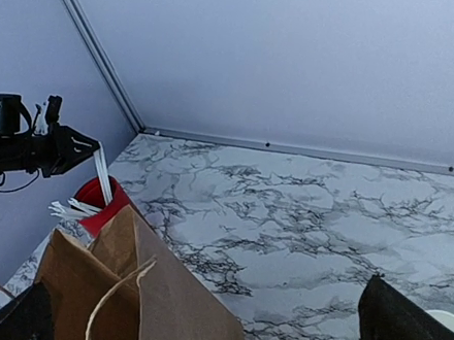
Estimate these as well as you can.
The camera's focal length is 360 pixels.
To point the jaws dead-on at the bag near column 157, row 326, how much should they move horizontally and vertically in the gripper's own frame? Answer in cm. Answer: It's 3.4 centimetres left and 14.2 centimetres down in the gripper's frame.
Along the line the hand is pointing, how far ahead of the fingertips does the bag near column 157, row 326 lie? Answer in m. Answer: The bag near column 157, row 326: 0.082 metres.
